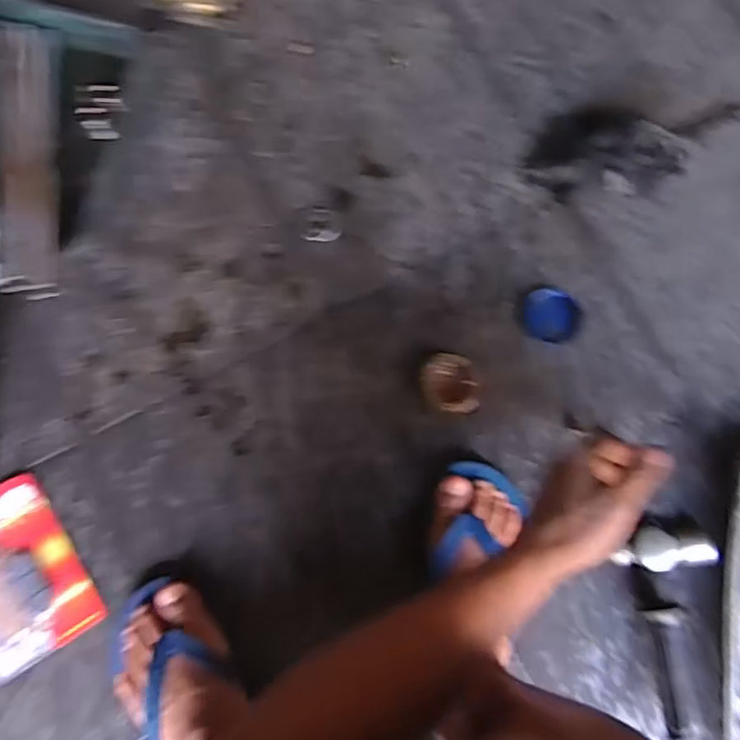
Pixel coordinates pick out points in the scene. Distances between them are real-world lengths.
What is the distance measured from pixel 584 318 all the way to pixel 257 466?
0.39 meters

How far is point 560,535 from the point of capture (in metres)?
0.43

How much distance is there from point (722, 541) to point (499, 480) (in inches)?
9.08

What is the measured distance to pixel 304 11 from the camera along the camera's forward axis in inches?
27.96

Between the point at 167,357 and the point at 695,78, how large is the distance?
2.258 ft

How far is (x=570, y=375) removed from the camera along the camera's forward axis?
64.1 cm

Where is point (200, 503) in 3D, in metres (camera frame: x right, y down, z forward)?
(-0.172, 0.137, 0.656)

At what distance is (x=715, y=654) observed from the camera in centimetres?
57.9

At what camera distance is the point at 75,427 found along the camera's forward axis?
675 millimetres

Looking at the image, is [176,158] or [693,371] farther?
[176,158]

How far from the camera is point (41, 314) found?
0.67 metres

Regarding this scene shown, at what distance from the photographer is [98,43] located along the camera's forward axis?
27.44 inches

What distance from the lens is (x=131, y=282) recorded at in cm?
68.2

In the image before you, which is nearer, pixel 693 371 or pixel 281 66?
pixel 693 371

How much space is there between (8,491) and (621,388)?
2.152 feet

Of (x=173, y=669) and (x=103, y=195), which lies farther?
(x=103, y=195)

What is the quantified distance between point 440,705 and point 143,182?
23.51 inches

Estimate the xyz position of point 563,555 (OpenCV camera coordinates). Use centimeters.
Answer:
(14.1, 13.3, 42.6)

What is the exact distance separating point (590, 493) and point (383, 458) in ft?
0.84

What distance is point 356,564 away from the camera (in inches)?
25.19

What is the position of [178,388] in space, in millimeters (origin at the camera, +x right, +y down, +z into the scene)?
(-201, 19, 670)
